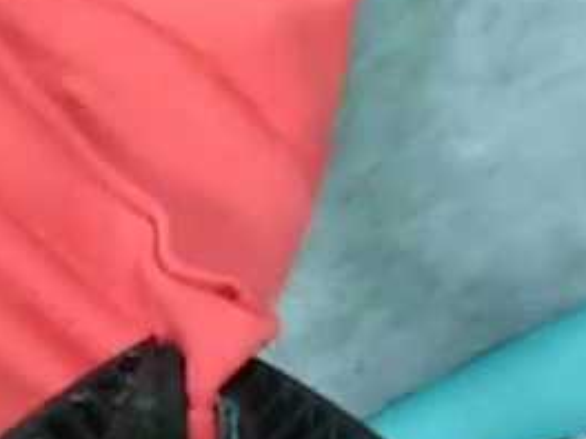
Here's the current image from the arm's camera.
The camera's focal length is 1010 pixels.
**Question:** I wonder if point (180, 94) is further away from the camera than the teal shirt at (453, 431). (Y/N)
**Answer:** N

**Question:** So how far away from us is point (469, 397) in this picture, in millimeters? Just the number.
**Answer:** 232

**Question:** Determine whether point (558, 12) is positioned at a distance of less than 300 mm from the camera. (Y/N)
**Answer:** Y

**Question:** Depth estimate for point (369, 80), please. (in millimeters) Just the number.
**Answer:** 230

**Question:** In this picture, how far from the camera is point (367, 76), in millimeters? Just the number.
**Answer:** 230

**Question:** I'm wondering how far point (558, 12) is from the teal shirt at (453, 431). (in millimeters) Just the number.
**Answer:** 99

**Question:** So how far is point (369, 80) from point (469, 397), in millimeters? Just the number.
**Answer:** 76

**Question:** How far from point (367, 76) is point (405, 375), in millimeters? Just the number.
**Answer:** 77

